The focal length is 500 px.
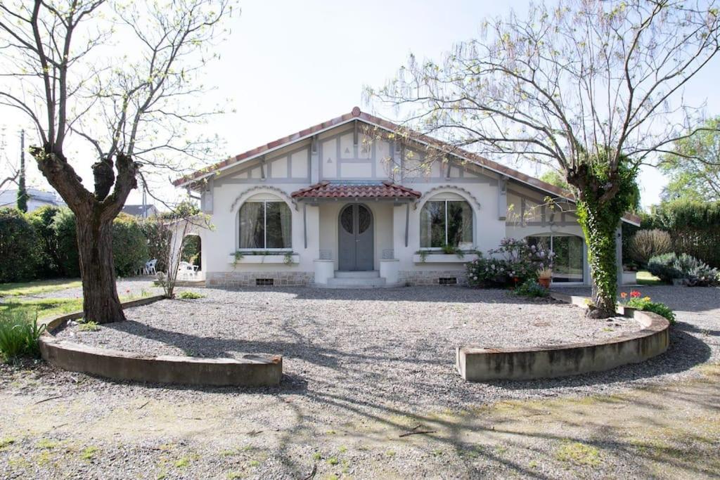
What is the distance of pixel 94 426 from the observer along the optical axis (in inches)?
152

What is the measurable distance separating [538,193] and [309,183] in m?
7.20

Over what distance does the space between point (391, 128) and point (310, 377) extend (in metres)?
10.2

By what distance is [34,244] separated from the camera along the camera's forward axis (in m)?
17.0

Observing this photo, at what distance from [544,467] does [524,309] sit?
22.7 ft

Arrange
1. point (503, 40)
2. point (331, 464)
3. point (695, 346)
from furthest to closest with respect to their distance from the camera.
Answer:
point (503, 40)
point (695, 346)
point (331, 464)

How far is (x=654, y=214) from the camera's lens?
1988 centimetres

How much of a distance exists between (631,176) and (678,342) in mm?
2733

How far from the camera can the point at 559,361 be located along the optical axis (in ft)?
17.2

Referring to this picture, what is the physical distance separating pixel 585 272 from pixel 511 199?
10.7ft

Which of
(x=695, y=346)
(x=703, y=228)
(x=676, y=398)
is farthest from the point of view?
(x=703, y=228)

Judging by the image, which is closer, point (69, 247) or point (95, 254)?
point (95, 254)

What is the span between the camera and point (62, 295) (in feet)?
41.1

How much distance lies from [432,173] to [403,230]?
6.32 feet

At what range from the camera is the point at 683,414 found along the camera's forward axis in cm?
418

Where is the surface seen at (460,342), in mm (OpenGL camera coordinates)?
(1328, -1351, -6605)

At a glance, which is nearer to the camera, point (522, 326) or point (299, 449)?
point (299, 449)

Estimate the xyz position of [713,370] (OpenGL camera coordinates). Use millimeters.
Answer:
(3946, -1453, -5605)

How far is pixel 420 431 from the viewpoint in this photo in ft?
12.5

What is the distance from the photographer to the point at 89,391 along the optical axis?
4.72 meters

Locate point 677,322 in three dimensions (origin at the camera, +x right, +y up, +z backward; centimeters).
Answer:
(522, -135, -826)

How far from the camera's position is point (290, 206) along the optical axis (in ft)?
49.6

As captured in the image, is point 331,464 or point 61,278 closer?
point 331,464
